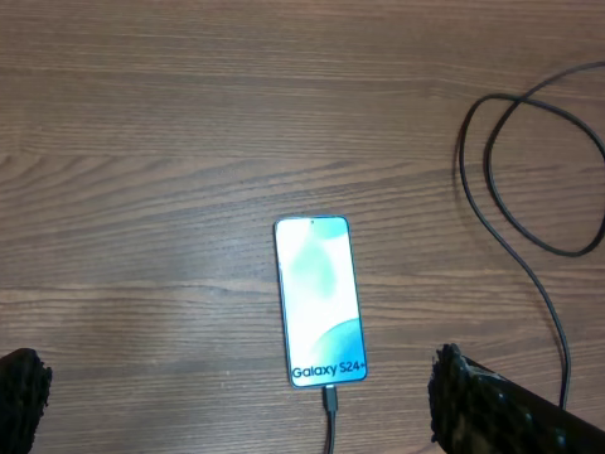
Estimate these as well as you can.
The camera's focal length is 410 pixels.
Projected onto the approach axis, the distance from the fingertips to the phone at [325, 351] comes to 22 cm.
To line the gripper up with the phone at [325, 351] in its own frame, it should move 8 cm right and 20 cm down.
